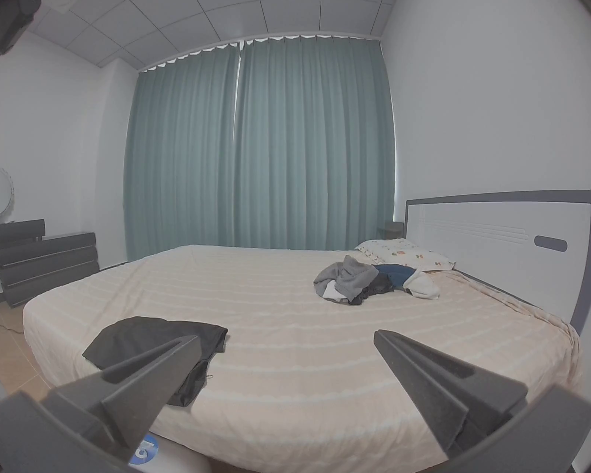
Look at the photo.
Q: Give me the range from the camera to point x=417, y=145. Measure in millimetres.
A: About 1376 millimetres
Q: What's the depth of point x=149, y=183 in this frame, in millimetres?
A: About 1950 millimetres
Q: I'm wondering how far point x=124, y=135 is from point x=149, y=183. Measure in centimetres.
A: About 88.8 centimetres
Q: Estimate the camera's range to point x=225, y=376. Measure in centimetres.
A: About 30.8 centimetres
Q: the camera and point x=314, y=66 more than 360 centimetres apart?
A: No
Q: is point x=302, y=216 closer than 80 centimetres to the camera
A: No
